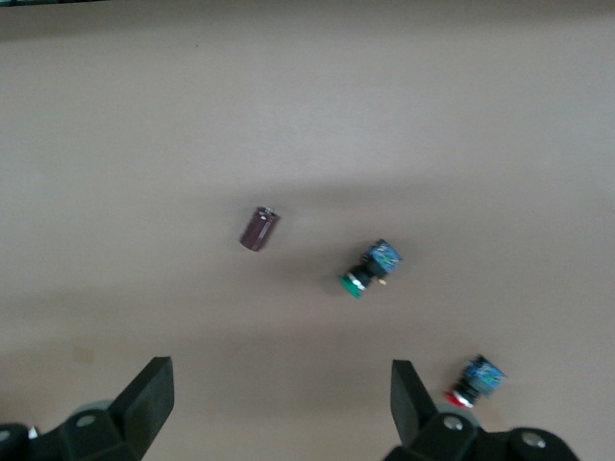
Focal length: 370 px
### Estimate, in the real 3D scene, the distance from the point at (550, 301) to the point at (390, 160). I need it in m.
0.294 meters

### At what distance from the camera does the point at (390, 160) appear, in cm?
47.4 centimeters

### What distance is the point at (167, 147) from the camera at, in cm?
47.5 centimeters

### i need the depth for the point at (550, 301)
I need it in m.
0.504 meters

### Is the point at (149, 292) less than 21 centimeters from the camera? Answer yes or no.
no

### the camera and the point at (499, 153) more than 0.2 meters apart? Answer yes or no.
yes

